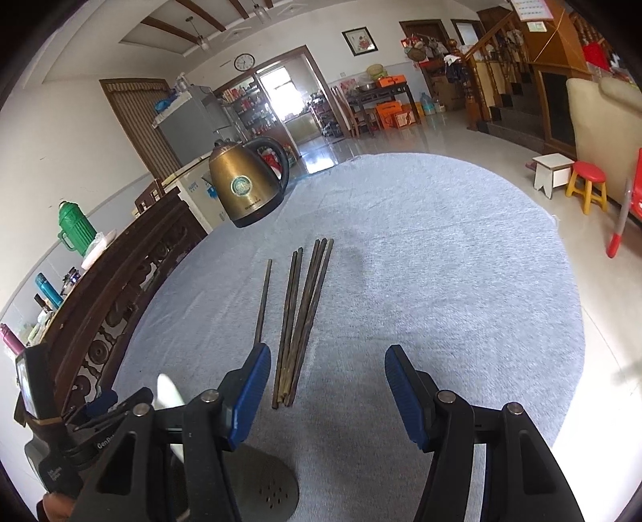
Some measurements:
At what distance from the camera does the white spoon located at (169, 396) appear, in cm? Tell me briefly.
The z-distance from the camera to the white spoon located at (169, 396) is 11.2 cm.
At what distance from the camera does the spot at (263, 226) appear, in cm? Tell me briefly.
The z-distance from the camera to the spot at (263, 226) is 53.8 cm.
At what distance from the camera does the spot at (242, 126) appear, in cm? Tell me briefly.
The z-distance from the camera to the spot at (242, 126) is 327.4 cm.
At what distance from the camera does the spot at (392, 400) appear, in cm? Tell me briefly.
The z-distance from the camera to the spot at (392, 400) is 17.2 cm.
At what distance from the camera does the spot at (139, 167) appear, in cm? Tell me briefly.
The z-distance from the camera to the spot at (139, 167) is 173.4 cm.
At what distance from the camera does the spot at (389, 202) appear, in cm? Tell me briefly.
The z-distance from the camera to the spot at (389, 202) is 38.5 cm.
